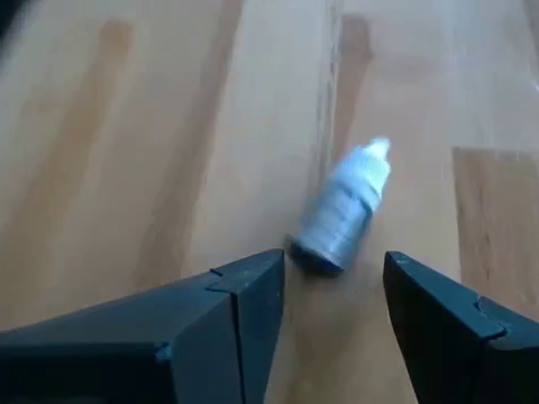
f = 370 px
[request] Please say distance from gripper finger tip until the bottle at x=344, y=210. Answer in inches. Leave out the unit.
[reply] 0.6
